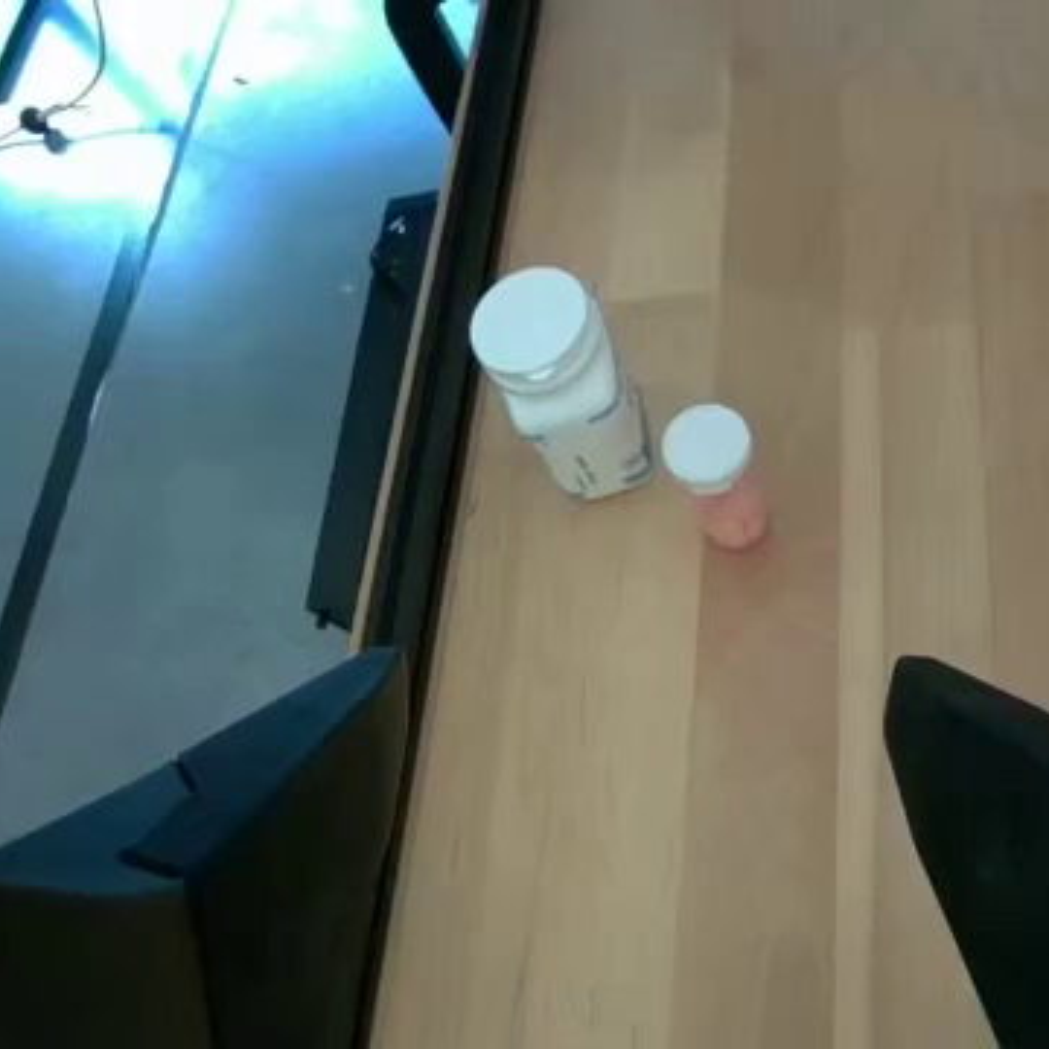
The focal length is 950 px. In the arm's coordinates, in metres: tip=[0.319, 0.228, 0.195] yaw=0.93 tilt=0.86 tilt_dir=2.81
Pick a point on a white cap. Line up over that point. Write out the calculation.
White cap: pixel (712, 464)
Spot straight below the gripper: (833, 882)
Gap right in the image ≈ -0.014 m
Gap up in the image ≈ 0.111 m
Image right, in the arm's axes = (cos(yaw), sin(yaw)) = (cos(0.93), sin(0.93)) = (0.598, 0.802)
Image up, in the arm's axes = (-sin(yaw), cos(yaw)) = (-0.802, 0.598)
Move = gap right · image right + gap up · image up = -0.014 · (0.598, 0.802) + 0.111 · (-0.802, 0.598) = (-0.097, 0.055) m
Target = tip + move = (0.319, 0.228) + (-0.097, 0.055) = (0.222, 0.283) m
Length of the move = √((-0.097)² + 0.055²) = 0.112 m
Already lined up (within 0.02 m)? 0.112 ≥ 0.02, so no
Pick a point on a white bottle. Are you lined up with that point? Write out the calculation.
White bottle: pixel (563, 380)
Spot straight below the gripper: (833, 882)
Gap right in the image ≈ -0.056 m
Gap up in the image ≈ 0.140 m
Image right, in the arm's axes = (cos(yaw), sin(yaw)) = (cos(0.93), sin(0.93)) = (0.598, 0.802)
Image up, in the arm's axes = (-sin(yaw), cos(yaw)) = (-0.802, 0.598)
Move = gap right · image right + gap up · image up = -0.056 · (0.598, 0.802) + 0.140 · (-0.802, 0.598) = (-0.146, 0.039) m
Target = tip + move = (0.319, 0.228) + (-0.146, 0.039) = (0.173, 0.267) m
Length of the move = √((-0.146)² + 0.039²) = 0.151 m
Lined up (within 0.02 m)? 0.151 ≥ 0.02, so no
